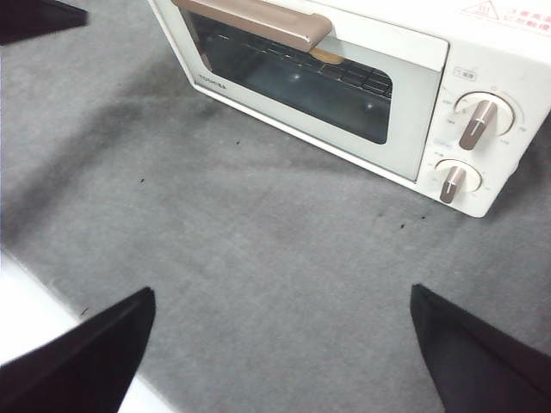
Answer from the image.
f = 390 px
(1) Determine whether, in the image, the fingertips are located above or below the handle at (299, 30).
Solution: below
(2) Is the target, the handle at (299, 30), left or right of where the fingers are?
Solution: right
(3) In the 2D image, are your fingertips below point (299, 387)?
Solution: no
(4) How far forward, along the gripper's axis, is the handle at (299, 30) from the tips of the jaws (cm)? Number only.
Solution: 18.4
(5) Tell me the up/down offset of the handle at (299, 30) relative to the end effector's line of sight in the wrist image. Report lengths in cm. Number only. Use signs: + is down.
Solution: -8.7
